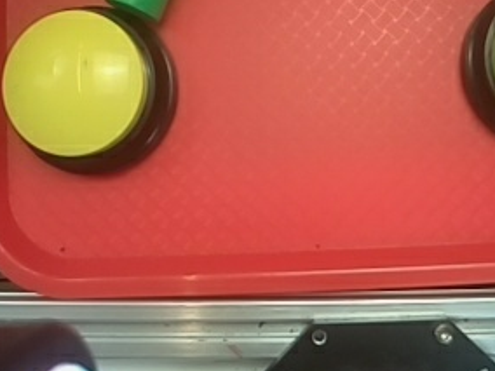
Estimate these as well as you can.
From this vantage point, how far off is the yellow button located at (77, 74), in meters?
0.280 m

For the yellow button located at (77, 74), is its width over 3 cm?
Yes

